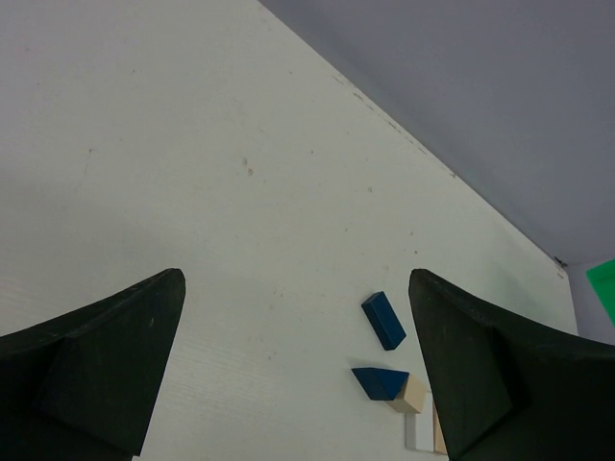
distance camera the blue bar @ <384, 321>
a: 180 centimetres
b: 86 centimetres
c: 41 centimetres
c
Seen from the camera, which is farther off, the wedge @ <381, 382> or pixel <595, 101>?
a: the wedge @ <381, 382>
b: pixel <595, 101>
b
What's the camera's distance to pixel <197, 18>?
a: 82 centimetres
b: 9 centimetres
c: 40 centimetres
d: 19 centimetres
c
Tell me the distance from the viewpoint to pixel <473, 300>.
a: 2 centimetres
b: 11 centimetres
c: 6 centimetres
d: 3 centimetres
b
